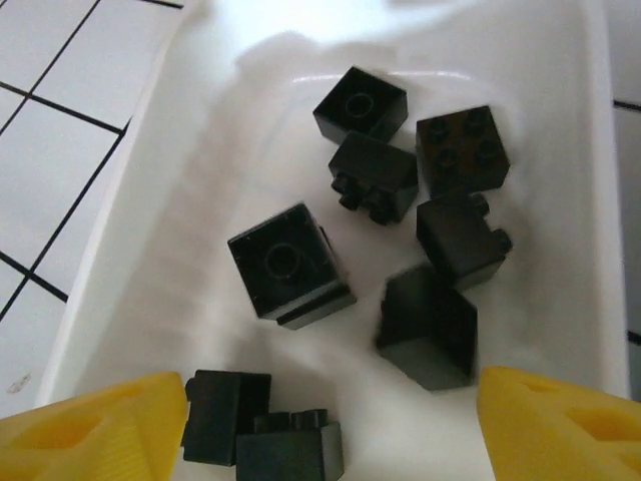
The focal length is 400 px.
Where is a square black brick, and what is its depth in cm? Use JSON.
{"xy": [364, 104], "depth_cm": 18.1}
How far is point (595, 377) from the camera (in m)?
0.09
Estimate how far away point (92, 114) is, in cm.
25.9
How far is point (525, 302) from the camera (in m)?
0.15
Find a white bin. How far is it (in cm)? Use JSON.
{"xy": [225, 149], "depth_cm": 20.4}
